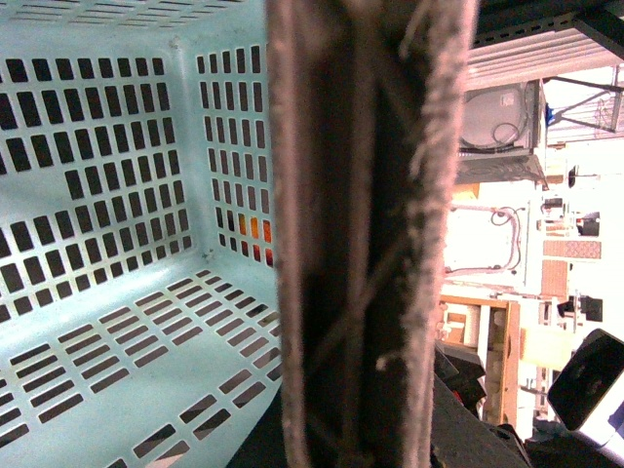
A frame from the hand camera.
### Tell me the distance from the camera to the point at (137, 181). (Unit: cm) Number only.
16.6

### Tell me the distance from the camera to the point at (111, 297). (Unit: cm) Number only.
17.0

### Tell me the distance from the camera to the point at (21, 81). (Unit: cm) Number only.
13.2

### Tell me the distance from the camera to the point at (94, 53). (Unit: cm) Number only.
14.2

### Tell me the distance from the camera to the point at (151, 46). (Unit: cm) Number only.
15.5

### Tell me the distance from the camera to the point at (565, 20). (Unit: cm) Number only.
61.0

### Determine the distance from the point at (111, 297) to the point at (151, 46). (Unit: cm) Number only.
10.7

### Along the viewing direction, how far away is the point at (137, 291)? (Unit: cm) Number only.
17.8

